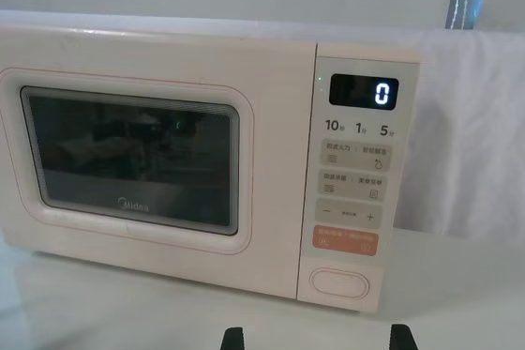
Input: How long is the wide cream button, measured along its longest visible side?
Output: 6 cm.
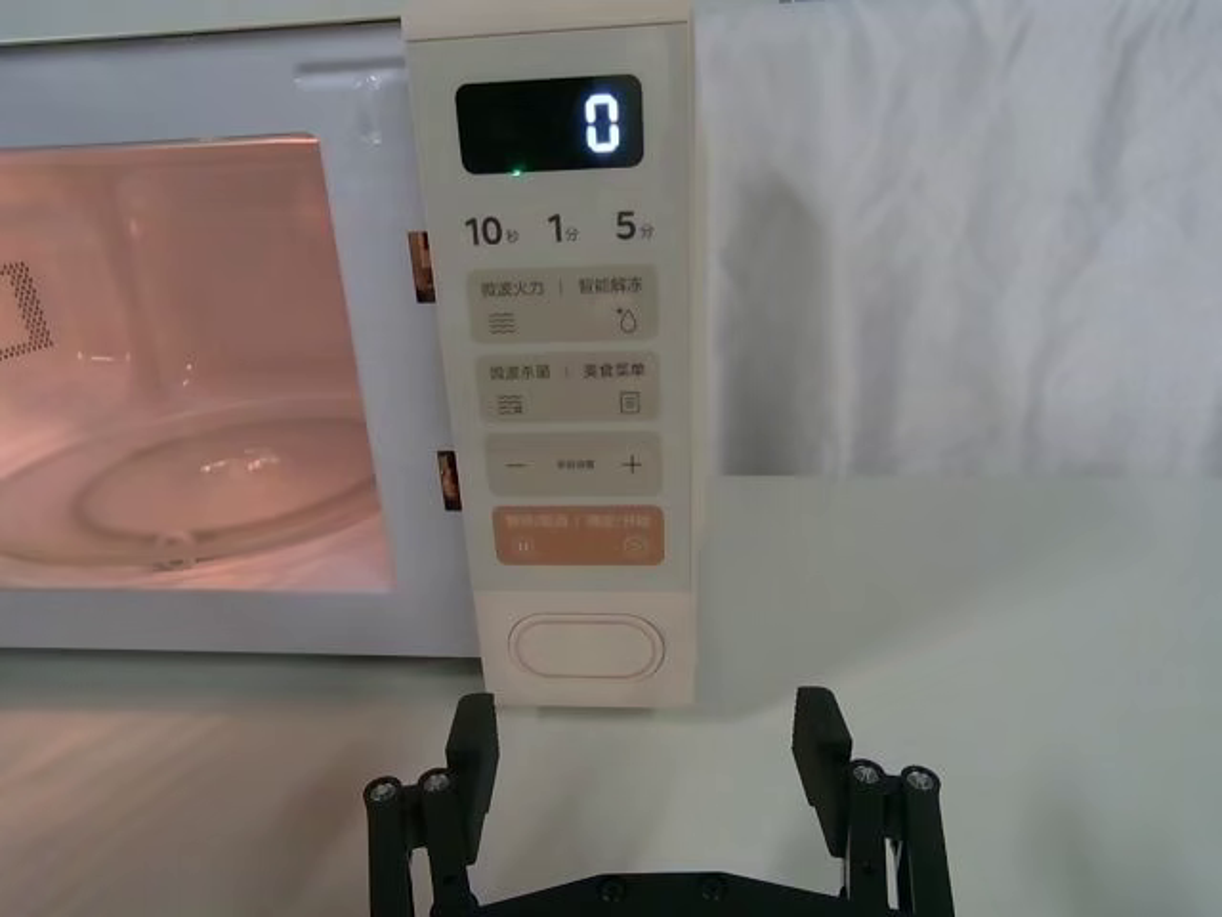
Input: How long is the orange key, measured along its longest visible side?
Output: 6 cm.
